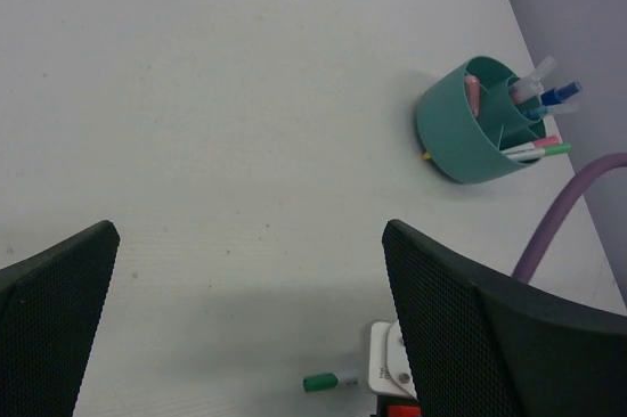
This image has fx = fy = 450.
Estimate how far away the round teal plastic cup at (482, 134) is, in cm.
54.0
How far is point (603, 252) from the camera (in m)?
0.71
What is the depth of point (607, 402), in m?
0.06
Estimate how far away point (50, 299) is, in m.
0.11
